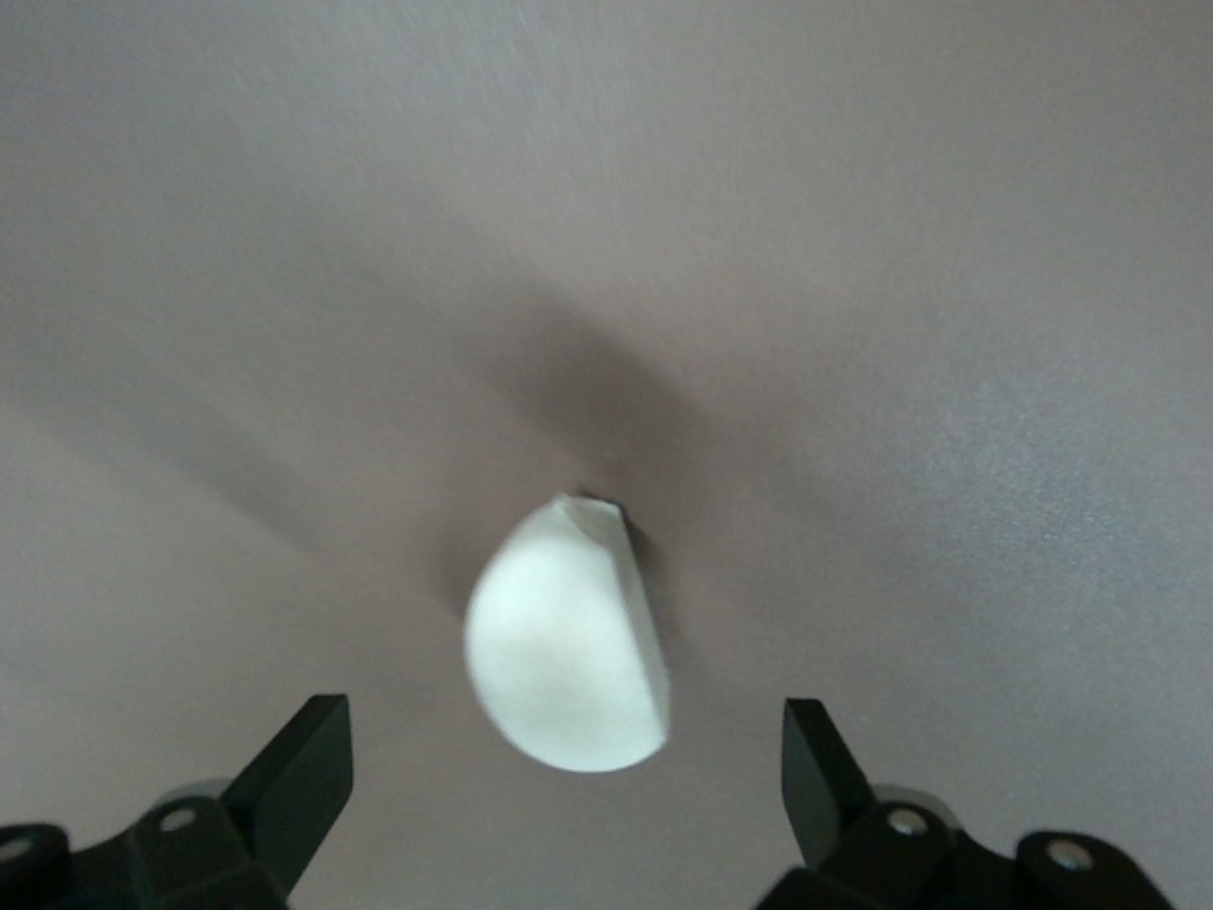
Query: 2 centimetres of clearance, enough for the bun?
(A) Yes (B) No
Result: B
Query: What's the span of the bun along its longest direction?
(A) 6.3 centimetres (B) 10.6 centimetres (C) 3.8 centimetres
Result: A
Query: Quick one: depth of the bun?
(A) 16.6 centimetres (B) 31.7 centimetres
Result: A
